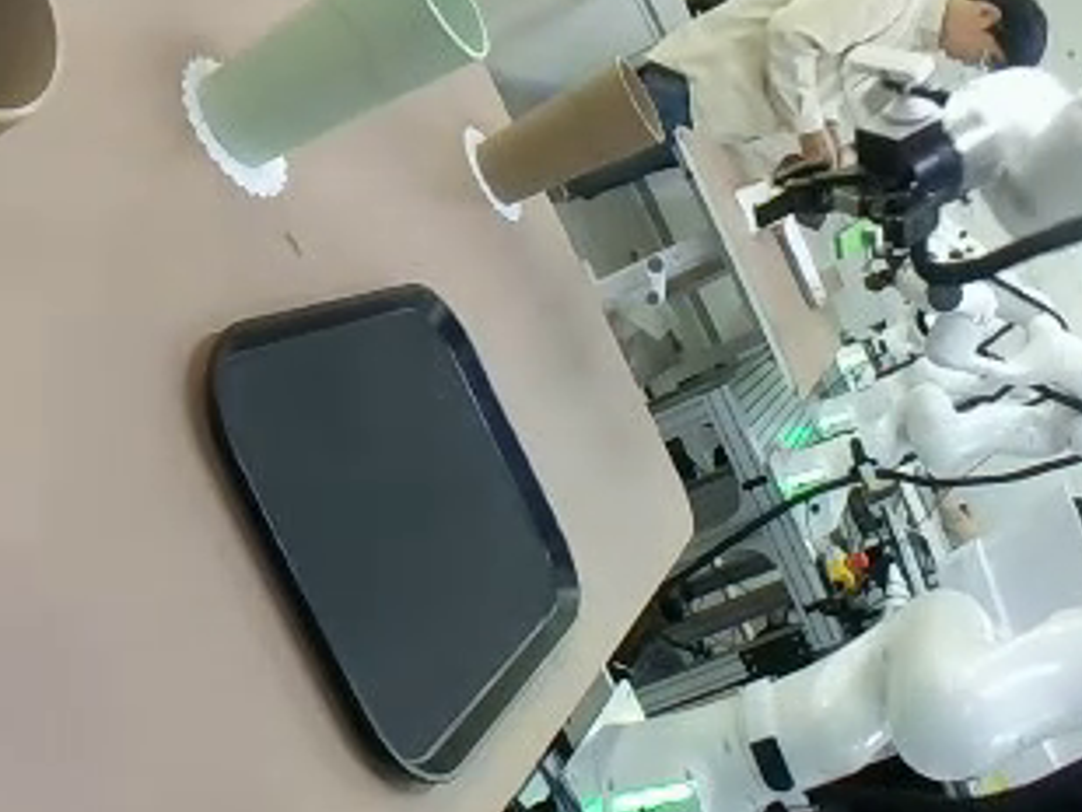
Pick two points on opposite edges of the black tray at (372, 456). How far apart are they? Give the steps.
True span ≈ 26.1 cm
Edge pixels: (300, 312), (499, 710)
Span in the image = √((499 − 300)² + (710 − 312)²) = 445 px
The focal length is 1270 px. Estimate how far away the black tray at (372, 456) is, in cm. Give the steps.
Distance = focal length × true span ÷ span in the image = 1270 × 26.1 ÷ 445 = 74.5 cm
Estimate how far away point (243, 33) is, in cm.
78.5
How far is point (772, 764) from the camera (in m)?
1.154
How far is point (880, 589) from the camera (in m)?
2.946
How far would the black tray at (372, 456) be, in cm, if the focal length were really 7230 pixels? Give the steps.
Distance = focal length × true span ÷ span in the image = 7230 × 26.1 ÷ 445 = 424.1 cm
